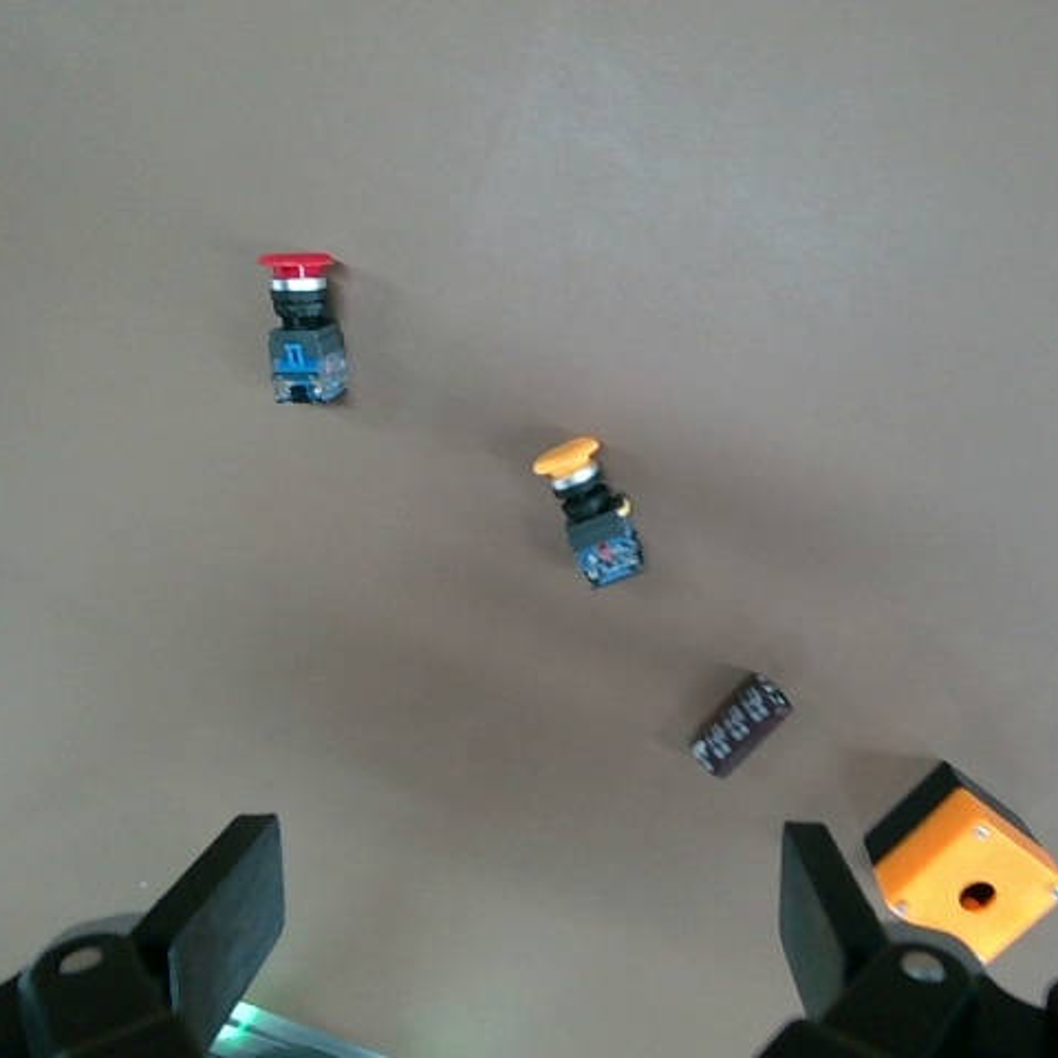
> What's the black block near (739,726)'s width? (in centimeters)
~3.2 centimeters.
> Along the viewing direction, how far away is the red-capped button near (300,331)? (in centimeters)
~45.1 centimeters.
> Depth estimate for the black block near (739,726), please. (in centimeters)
~50.9 centimeters.
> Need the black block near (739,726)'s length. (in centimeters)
~6.7 centimeters.
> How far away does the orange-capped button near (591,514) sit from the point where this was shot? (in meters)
~0.479 meters.
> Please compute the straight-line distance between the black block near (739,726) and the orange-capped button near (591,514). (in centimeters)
~15.6 centimeters.
